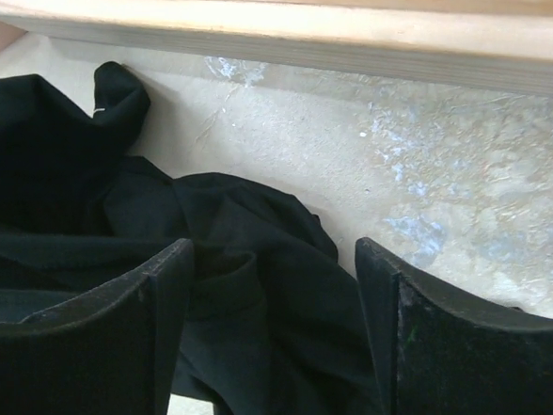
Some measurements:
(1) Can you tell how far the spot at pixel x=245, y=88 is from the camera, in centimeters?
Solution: about 23.3 centimeters
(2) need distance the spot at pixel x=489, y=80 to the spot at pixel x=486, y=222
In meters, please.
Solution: about 0.069 meters
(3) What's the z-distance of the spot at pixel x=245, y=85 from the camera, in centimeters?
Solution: about 23.3 centimeters
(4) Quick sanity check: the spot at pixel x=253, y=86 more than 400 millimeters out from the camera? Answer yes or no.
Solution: no
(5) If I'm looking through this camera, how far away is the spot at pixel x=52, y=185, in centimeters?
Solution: about 21.2 centimeters
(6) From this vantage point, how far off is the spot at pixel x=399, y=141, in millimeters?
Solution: about 199 millimeters
